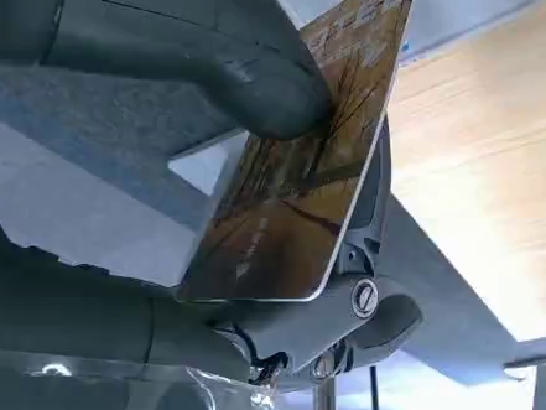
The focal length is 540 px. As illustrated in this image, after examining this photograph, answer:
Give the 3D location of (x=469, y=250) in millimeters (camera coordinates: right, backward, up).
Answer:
(147, -392, -34)

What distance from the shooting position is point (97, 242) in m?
2.06

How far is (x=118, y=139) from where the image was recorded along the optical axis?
1.53 meters

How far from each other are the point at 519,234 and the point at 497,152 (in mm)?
104

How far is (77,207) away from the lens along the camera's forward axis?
1.84 metres

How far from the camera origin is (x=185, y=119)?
1.45 metres

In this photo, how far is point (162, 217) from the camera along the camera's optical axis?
6.283 ft

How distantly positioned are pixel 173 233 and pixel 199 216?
0.539ft

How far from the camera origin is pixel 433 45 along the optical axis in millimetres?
193

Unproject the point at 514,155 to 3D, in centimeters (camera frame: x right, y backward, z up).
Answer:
(13.8, -29.6, 2.8)

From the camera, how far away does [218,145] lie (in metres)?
1.48

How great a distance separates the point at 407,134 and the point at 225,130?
123.7 cm

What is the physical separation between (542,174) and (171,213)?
1.67 metres

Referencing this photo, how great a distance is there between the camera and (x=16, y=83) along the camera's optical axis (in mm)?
1330

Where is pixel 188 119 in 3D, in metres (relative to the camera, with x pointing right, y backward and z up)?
(-0.223, -1.451, 0.231)

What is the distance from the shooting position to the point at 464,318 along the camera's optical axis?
2782 mm

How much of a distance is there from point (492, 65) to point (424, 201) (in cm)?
11.5
